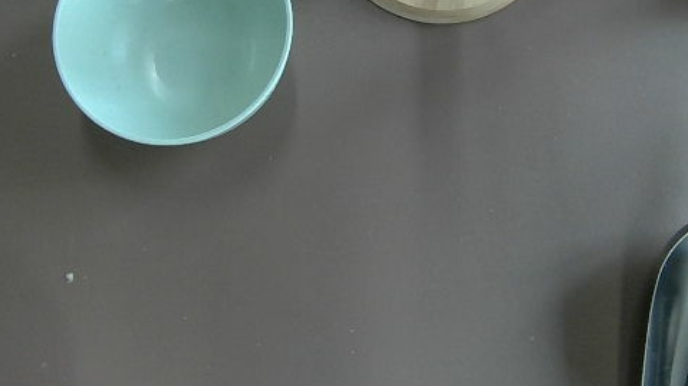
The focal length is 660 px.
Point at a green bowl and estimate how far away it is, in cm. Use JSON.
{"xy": [173, 25], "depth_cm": 41.8}
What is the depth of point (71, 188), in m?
0.414
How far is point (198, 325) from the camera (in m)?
0.397
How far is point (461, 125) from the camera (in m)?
0.415
